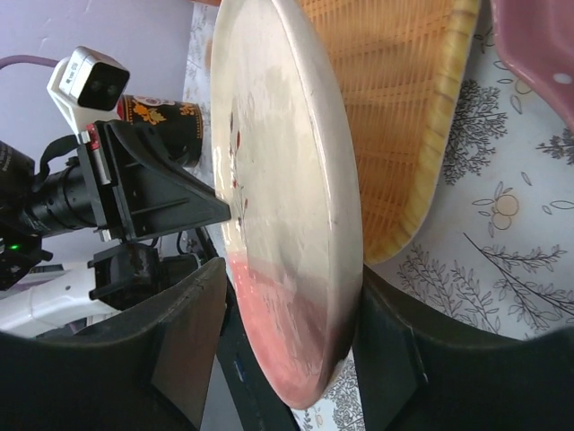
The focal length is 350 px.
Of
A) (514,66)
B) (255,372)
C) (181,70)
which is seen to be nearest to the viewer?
(514,66)

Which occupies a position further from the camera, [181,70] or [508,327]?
[181,70]

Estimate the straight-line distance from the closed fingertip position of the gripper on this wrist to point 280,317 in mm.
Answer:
50

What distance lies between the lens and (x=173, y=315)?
0.085 meters

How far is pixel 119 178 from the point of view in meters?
0.279

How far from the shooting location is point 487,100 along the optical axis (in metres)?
0.165

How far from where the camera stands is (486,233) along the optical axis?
16.7cm

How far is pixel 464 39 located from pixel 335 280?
122 mm

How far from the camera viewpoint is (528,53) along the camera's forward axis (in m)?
0.133

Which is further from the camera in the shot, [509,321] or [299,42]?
[509,321]

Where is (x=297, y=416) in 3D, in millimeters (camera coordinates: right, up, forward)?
(9, -183, 326)

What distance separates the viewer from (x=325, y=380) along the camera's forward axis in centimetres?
12.2

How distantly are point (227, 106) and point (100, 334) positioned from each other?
207mm

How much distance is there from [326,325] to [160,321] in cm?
5.4

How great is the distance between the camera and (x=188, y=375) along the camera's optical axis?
9.6 centimetres

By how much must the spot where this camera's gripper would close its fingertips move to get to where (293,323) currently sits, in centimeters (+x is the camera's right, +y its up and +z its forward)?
(0.4, -3.0, 1.7)

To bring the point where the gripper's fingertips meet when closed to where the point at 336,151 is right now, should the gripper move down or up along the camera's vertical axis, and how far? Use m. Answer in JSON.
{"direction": "up", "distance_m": 0.038}

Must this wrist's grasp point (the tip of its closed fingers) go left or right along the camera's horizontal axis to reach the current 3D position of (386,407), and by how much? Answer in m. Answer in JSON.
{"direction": "right", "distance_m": 0.026}

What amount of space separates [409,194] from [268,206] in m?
0.072

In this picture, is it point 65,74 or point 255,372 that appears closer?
point 65,74

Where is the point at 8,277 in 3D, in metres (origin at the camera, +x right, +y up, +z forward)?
(-0.270, -0.056, 0.337)

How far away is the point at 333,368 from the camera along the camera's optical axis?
0.387 feet

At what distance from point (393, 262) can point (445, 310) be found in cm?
4.2

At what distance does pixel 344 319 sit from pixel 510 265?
0.319 ft

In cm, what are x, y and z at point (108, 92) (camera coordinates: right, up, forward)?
(-15.3, 10.9, 29.9)

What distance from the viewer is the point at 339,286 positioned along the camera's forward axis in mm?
104

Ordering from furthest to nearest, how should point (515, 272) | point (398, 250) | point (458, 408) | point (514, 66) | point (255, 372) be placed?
point (255, 372)
point (398, 250)
point (515, 272)
point (514, 66)
point (458, 408)
